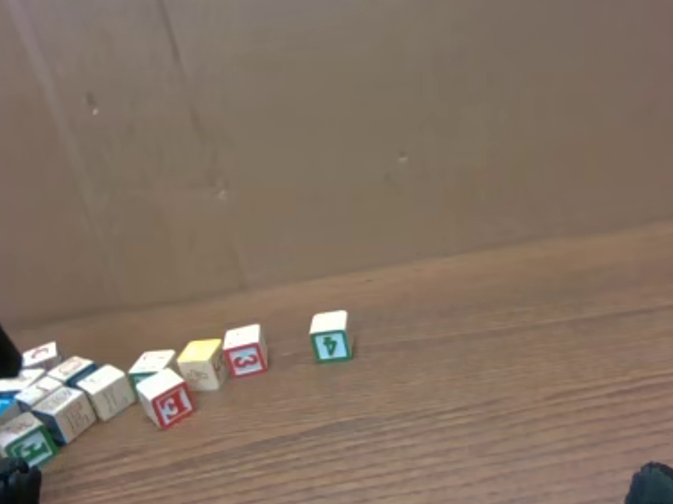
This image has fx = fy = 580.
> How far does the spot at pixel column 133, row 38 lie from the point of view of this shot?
558 millimetres
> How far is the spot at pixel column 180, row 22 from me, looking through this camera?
551 millimetres
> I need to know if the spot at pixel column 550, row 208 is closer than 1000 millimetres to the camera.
Yes
